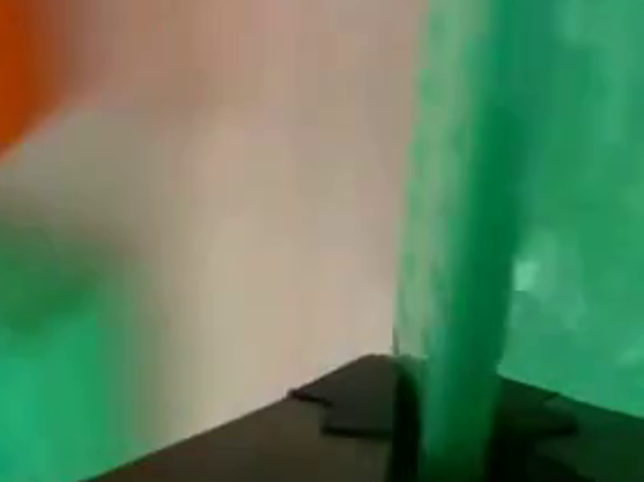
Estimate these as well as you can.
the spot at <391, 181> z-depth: 18.1cm
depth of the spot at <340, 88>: 17.5cm
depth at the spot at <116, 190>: 21.9cm
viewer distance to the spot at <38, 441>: 22.8cm
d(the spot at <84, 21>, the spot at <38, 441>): 12.6cm
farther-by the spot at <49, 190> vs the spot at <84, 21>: 3.1cm
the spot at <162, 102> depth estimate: 20.0cm
